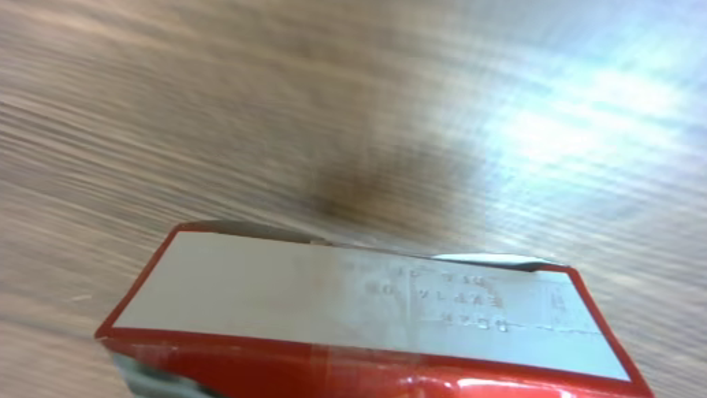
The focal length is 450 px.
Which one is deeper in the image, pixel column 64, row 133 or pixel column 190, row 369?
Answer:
Pixel column 64, row 133 is farther.
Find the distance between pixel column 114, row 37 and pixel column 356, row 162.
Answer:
It comes to 0.109 metres.
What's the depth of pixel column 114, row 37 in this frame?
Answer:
It's 0.179 metres away.
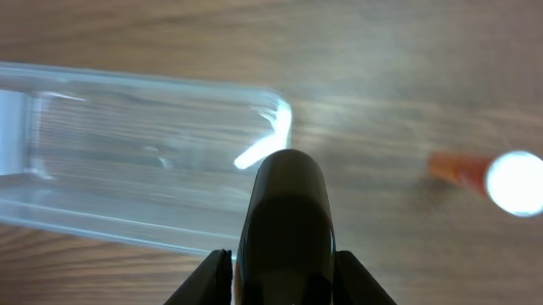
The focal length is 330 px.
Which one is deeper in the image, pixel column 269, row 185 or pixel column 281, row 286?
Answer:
Pixel column 269, row 185 is farther.
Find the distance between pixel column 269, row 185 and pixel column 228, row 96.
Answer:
It comes to 0.238 metres.
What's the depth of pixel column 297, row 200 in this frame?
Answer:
It's 0.113 metres away.
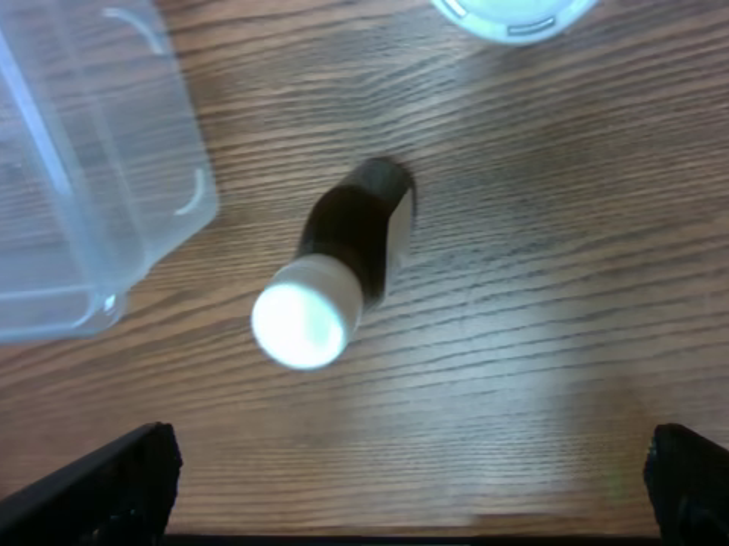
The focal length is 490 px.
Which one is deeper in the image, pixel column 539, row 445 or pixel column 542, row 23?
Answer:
Pixel column 539, row 445 is farther.
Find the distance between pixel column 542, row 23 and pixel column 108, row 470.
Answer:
It comes to 0.207 metres.
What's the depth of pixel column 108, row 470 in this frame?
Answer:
It's 0.078 metres away.
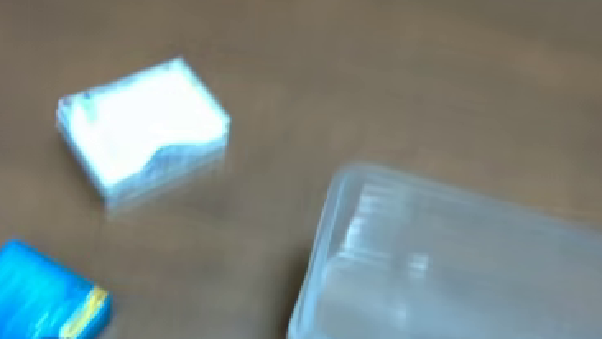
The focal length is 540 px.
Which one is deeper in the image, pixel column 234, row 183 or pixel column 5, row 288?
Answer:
Pixel column 234, row 183 is farther.
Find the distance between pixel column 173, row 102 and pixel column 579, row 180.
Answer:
It comes to 0.402 metres.
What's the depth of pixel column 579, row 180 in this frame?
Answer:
It's 0.529 metres away.
